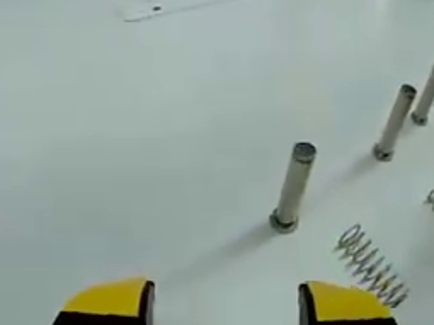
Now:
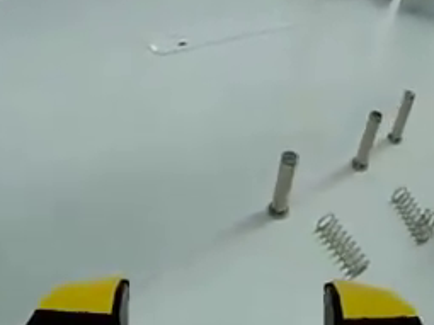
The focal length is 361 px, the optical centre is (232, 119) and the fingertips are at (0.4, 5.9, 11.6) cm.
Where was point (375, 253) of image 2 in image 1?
[408, 271]
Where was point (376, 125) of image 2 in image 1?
[408, 102]
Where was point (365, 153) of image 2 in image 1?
[391, 138]
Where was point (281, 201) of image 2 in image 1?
[290, 209]
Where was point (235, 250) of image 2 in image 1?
[237, 272]
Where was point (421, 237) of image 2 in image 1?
out of view
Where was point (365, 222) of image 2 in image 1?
[393, 231]
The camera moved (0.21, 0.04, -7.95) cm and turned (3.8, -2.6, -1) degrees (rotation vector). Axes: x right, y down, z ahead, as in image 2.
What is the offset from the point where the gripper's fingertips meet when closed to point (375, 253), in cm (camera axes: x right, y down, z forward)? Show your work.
Same point in image 1: (408, 271)
Lens distortion: too large to triangulate
Estimated depth ≈ 24.5 cm
Right of the camera ≈ 10.9 cm
Down from the camera ≈ 10.2 cm
From the fingertips = (right, down, depth) - fingertips = (10.9, 10.2, 24.5) - (0.4, 5.9, 11.6) = (10.5, 4.3, 12.9) cm
Between the fingers? no
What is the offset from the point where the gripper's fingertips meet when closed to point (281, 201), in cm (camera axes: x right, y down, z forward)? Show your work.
Same point in image 1: (290, 209)
Lens distortion: small
Corrected for the turn = (290, 209) rotated by (-3.8, 2.6, 1) degrees = (306, 237)
Shift in y = 237 - 201 = 36 px
Pixels from centre = 237 - 119 = 118 px
Depth = (focal length · move down - pixels from centre · move ahead) / shift = (361 · 0.04 - 118 · (-7.95)) / 36 = (14.44 - (-938.1)) / 36 = 952.54 / 36 = 26.5 cm
Right of the camera ≈ 3.7 cm
Down from the camera ≈ 6.2 cm
From the fingertips = (right, down, depth) - fingertips = (3.7, 6.2, 26.5) - (0.4, 5.9, 11.6) = (3.3, 0.3, 14.9) cm
Between the fingers? no
